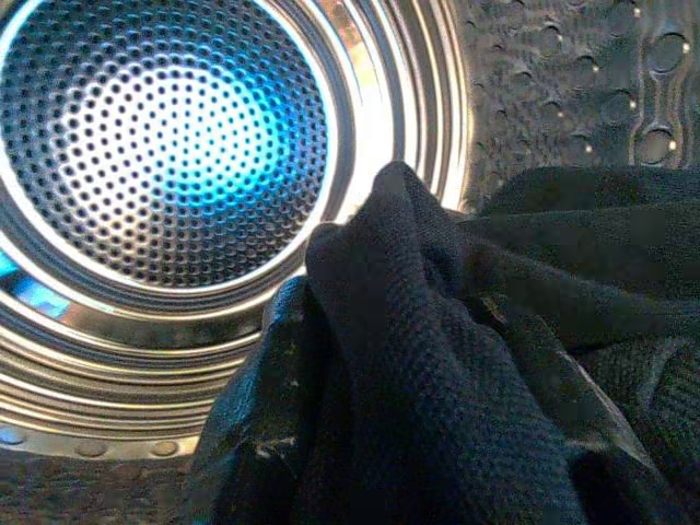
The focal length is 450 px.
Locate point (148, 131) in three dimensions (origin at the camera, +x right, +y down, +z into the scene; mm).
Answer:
(-211, -138, 455)

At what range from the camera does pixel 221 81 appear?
18.51 inches

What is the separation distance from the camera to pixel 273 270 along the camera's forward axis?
20.57 inches

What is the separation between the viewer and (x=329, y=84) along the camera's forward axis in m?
0.507

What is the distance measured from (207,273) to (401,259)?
1.528 feet

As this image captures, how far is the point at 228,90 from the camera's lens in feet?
1.557

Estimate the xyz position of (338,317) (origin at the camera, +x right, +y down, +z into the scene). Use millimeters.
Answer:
(-2, 8, 68)

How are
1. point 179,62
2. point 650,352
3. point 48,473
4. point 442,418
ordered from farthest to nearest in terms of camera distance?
point 179,62 → point 48,473 → point 650,352 → point 442,418

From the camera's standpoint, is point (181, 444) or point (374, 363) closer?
point (374, 363)

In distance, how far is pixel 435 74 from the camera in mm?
483

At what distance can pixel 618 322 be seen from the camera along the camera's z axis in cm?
8.4

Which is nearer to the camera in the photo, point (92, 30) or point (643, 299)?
point (643, 299)

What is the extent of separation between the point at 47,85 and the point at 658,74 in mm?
504

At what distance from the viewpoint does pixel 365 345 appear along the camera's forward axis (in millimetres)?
63

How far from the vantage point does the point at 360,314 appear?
0.215 ft

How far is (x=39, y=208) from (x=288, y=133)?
26.2 centimetres

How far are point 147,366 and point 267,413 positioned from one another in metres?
0.436
